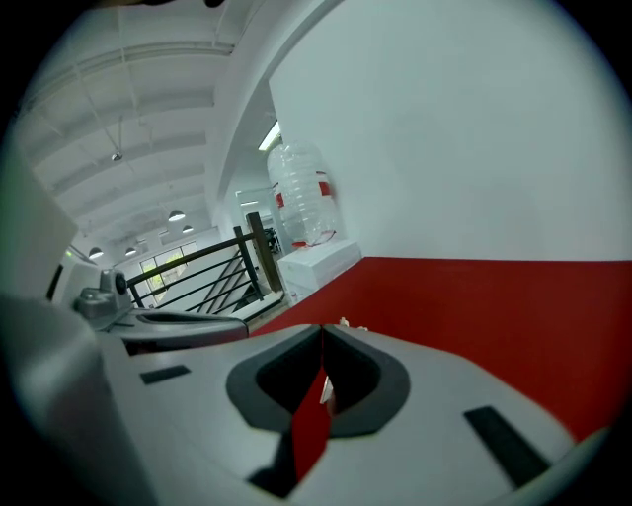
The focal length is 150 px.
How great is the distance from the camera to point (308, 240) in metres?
0.616

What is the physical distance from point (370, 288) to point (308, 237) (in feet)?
1.048

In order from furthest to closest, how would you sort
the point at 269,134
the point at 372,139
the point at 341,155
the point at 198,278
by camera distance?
the point at 269,134, the point at 198,278, the point at 341,155, the point at 372,139

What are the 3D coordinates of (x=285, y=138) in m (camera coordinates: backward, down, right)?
(-0.796, -0.704, -0.204)

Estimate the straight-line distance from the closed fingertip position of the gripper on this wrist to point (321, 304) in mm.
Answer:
316

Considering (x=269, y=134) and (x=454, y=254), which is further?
(x=269, y=134)

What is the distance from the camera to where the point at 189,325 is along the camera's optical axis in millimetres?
83

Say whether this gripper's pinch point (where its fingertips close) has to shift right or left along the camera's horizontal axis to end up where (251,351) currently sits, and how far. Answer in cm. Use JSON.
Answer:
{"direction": "left", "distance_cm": 2.5}

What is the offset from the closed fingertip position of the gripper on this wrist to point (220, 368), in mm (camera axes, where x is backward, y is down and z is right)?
(64, -8, -30)

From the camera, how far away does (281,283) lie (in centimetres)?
219.1

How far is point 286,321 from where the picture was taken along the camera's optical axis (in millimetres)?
368

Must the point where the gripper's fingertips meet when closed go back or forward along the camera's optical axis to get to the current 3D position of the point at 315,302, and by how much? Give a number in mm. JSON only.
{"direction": "forward", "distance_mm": 318}

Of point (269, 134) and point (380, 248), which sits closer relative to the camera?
point (380, 248)

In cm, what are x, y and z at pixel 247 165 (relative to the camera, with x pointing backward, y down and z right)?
(-399.8, -264.9, -220.4)

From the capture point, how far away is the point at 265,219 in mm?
4881

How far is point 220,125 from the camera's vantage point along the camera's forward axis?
5.256 ft

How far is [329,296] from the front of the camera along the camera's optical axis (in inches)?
17.23

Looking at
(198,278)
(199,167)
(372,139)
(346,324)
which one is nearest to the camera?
(346,324)

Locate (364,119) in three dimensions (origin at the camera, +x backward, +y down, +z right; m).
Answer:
(-0.442, -0.500, 0.176)

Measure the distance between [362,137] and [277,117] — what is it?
0.698 metres

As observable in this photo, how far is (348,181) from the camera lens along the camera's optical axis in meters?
0.606

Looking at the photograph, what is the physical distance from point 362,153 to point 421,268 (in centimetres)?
47.2

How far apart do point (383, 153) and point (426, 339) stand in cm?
56.4

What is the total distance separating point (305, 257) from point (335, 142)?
0.521 meters

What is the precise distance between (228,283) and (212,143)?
2.918 m

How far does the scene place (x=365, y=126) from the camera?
45.2 centimetres

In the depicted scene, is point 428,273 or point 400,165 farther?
point 400,165
